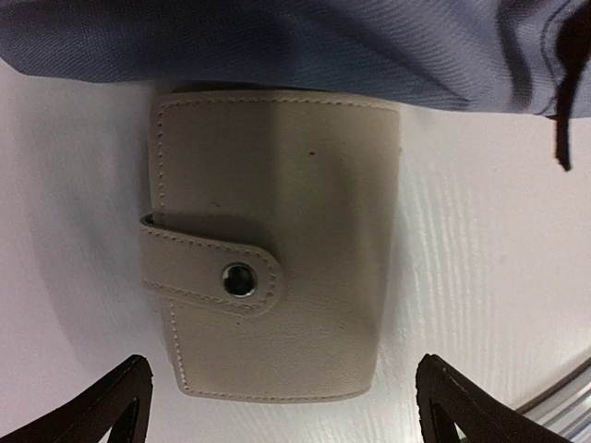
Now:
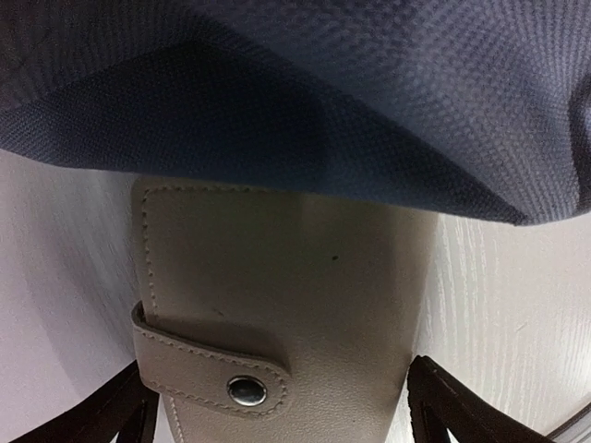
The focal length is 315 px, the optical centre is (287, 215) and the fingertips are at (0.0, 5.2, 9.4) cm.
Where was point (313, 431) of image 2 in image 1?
[303, 338]
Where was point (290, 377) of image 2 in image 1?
[278, 265]
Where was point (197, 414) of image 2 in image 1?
[193, 320]
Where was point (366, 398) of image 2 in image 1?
[350, 300]
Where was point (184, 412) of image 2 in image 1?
[181, 318]
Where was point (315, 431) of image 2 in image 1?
[304, 338]
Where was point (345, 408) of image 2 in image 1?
[331, 310]
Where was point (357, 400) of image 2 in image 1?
[342, 301]
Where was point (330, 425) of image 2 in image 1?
[318, 331]
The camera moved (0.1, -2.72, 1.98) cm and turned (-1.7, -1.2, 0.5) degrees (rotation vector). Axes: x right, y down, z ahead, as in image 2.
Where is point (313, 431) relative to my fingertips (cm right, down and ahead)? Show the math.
In image 1: (303, 338)
Lens distortion: too large to triangulate
Depth ≈ 7.5 cm
Right of the camera ≈ 0.7 cm
Down from the camera ≈ 6.1 cm
Offset = (right, down, depth) − fingertips = (0.7, 6.1, 7.5) − (0.0, 5.2, 9.4) = (0.7, 0.9, -1.9) cm
Would the fingertips close on that exact spot? yes
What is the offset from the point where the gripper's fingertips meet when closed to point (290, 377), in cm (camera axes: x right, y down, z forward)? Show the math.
In image 1: (278, 265)
Lens distortion: too large to triangulate
Depth ≈ 7.0 cm
Right of the camera ≈ 0.1 cm
Down from the camera ≈ 4.0 cm
Offset = (right, down, depth) − fingertips = (0.1, 4.0, 7.0) − (0.0, 5.2, 9.4) = (0.1, -1.2, -2.4) cm
Would the fingertips close on that exact spot? no
